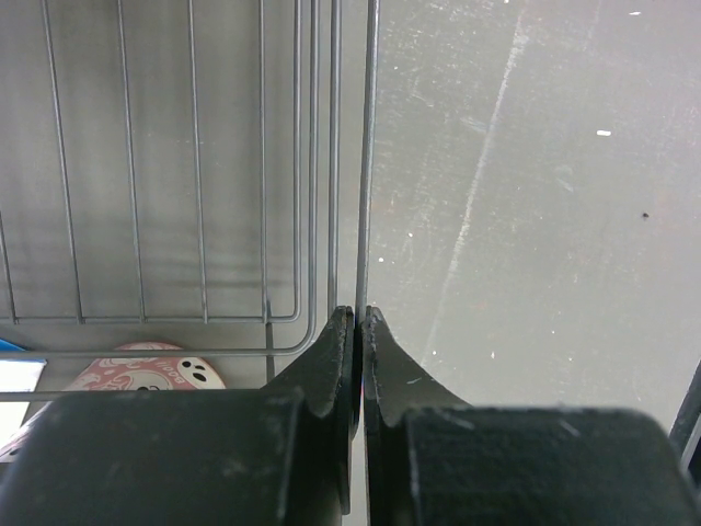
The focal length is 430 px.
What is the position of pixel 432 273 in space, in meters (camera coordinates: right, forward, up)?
(0.043, 0.245, -0.006)

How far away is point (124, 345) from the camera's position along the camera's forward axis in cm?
23.5

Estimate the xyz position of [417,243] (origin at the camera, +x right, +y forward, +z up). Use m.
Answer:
(0.035, 0.240, 0.011)

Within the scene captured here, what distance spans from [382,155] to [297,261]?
7.3 centimetres

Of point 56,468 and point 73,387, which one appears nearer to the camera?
point 56,468

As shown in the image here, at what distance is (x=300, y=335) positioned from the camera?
24.5 cm

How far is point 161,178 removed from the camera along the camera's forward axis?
0.217m

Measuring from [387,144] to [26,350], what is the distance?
224 millimetres

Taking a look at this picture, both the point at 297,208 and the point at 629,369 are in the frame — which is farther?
the point at 629,369

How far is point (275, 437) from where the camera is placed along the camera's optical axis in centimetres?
3.3

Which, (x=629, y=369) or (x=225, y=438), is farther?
(x=629, y=369)

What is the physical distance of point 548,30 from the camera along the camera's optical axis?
22.1cm

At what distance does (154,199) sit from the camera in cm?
21.9

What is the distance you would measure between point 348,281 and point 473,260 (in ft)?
0.239

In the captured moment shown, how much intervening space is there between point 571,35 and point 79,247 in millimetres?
280

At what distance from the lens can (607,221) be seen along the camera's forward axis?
24.9 centimetres

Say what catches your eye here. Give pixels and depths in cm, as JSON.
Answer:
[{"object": "dish rack", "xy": [297, 164], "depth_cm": 22.3}]

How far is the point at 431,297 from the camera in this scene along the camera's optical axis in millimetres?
248
